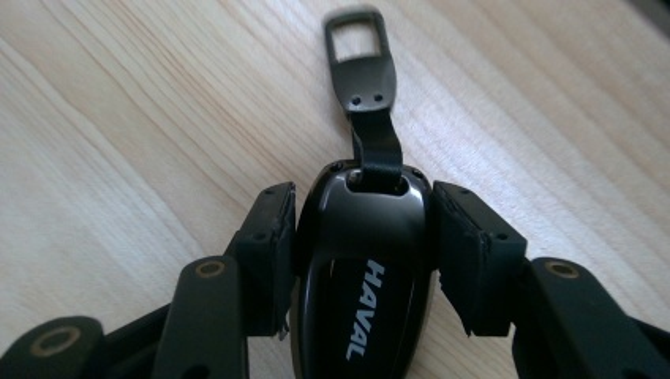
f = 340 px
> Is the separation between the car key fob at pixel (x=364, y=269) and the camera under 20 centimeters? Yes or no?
yes
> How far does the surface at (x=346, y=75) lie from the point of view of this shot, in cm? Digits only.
11.7
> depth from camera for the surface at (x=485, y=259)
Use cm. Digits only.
6.9
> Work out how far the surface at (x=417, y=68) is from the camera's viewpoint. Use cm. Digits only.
12.5
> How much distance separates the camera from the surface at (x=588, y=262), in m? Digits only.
0.122
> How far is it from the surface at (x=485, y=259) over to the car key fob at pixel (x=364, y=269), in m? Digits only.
0.030
